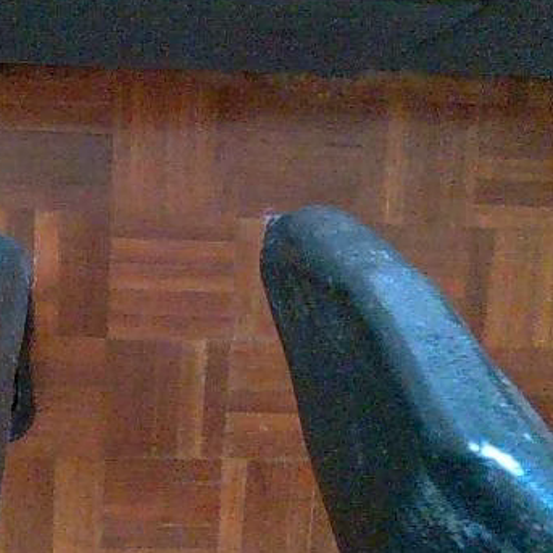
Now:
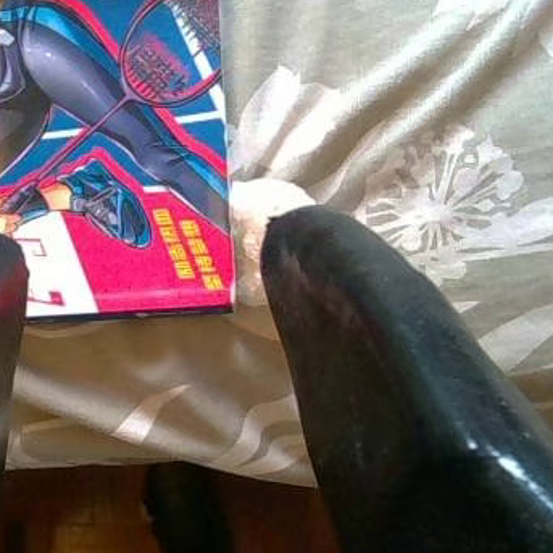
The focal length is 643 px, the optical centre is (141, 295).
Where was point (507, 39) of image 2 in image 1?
out of view
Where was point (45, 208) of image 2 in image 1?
out of view
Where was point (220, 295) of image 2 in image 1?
out of view
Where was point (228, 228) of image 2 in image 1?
out of view
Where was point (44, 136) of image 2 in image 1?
out of view
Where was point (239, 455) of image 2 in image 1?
out of view
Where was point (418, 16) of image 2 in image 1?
out of view
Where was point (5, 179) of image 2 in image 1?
out of view
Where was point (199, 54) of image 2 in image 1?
out of view
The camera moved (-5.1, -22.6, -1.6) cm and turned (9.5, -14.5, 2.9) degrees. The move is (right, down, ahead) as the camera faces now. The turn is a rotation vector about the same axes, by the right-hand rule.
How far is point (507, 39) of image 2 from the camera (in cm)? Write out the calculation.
Match in image 1: out of view, so can't triangulate
Depth by eye ≈ 25.2 cm
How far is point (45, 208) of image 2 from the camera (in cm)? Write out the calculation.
Match in image 1: out of view, so can't triangulate
Depth by eye ≈ 26.4 cm
